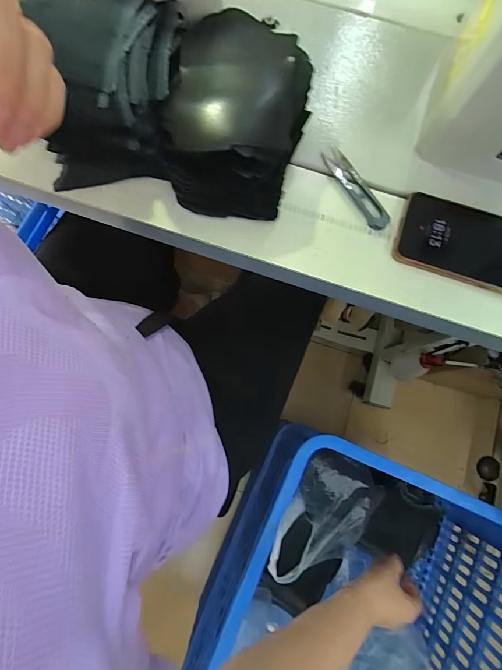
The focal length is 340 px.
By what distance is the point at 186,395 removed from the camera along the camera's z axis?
1.192 feet

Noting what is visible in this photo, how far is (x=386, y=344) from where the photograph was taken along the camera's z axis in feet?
3.110

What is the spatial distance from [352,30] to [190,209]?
284 mm

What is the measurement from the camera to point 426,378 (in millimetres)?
1032

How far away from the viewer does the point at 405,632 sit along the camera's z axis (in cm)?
61.6

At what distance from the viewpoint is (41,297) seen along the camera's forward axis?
18.0 centimetres

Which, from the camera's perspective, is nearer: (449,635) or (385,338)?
(449,635)

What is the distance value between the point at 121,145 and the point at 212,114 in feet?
0.299

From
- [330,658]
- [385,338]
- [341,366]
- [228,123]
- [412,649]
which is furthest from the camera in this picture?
[341,366]

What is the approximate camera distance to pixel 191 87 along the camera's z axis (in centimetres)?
28.0

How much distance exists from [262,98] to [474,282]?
0.258 m

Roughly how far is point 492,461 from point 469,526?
462 mm

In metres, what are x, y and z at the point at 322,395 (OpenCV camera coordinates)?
(0.218, 0.184, 1.019)

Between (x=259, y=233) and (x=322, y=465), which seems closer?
(x=259, y=233)

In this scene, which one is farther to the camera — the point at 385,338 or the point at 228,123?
the point at 385,338

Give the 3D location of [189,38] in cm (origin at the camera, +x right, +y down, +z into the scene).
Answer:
(-5.3, -25.4, 28.9)

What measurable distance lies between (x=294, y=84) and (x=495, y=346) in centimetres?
31.0

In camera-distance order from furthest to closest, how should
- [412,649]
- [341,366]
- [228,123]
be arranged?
[341,366] > [412,649] > [228,123]

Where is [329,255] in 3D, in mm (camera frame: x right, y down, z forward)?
(78, -80, 337)

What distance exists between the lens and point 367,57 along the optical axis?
0.400 metres

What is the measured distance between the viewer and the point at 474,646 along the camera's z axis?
20.78 inches

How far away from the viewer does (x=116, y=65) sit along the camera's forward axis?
0.267 metres

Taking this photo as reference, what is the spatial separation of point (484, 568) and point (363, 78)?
0.775 metres
